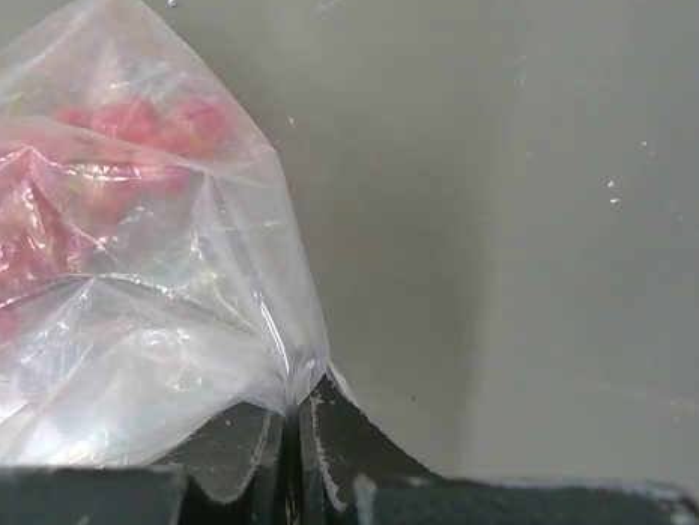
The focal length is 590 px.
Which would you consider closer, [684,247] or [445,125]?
[684,247]

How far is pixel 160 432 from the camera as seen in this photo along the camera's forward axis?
21.2 cm

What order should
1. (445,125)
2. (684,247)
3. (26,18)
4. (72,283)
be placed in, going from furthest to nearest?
(26,18)
(72,283)
(445,125)
(684,247)

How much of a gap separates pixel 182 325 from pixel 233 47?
0.356 ft

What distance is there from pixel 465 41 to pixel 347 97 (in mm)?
43

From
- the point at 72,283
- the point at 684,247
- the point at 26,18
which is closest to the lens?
the point at 684,247

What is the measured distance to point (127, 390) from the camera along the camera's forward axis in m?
0.216

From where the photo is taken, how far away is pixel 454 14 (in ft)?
0.671

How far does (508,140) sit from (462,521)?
0.177 metres

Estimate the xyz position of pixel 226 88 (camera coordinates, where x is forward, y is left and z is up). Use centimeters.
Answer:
(22.5, 4.8, 6.7)

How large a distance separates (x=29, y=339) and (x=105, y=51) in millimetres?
125

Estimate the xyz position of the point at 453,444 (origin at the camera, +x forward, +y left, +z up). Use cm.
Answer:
(19.0, -3.3, -5.8)

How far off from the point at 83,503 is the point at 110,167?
217mm

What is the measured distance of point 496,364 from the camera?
7.42 inches

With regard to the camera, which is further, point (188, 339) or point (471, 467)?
point (188, 339)

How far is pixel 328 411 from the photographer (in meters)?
0.098

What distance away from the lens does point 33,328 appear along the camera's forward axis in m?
0.233

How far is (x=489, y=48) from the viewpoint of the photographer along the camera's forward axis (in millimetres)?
200

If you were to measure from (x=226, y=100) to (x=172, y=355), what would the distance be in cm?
9.9

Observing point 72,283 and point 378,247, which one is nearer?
point 378,247

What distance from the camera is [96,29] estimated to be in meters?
0.247

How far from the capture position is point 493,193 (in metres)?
0.195

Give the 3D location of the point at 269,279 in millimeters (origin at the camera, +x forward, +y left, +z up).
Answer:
(212, 29, -6)
